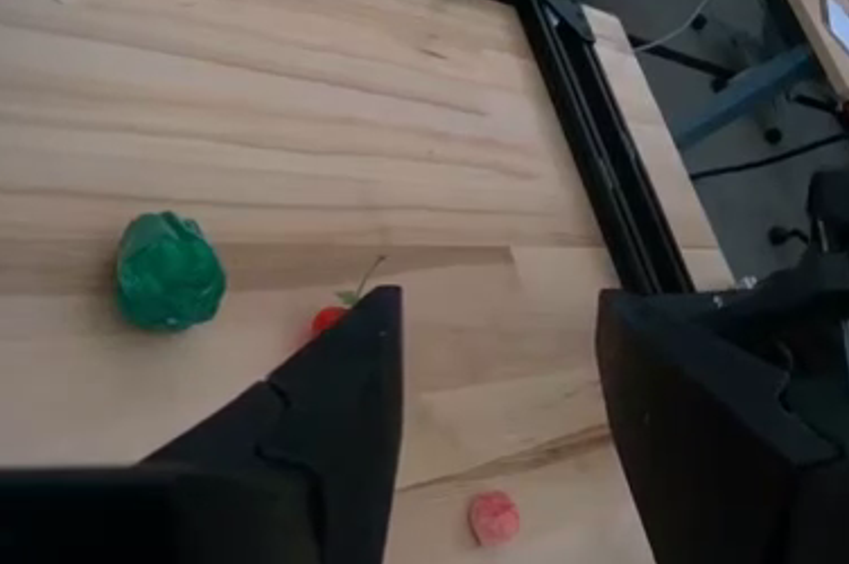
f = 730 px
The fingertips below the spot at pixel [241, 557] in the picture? no
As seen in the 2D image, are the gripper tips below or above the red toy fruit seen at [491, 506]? above
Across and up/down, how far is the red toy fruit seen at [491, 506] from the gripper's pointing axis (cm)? 2.0 right, 23.7 down
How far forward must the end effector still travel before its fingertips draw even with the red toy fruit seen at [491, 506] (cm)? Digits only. 22.0
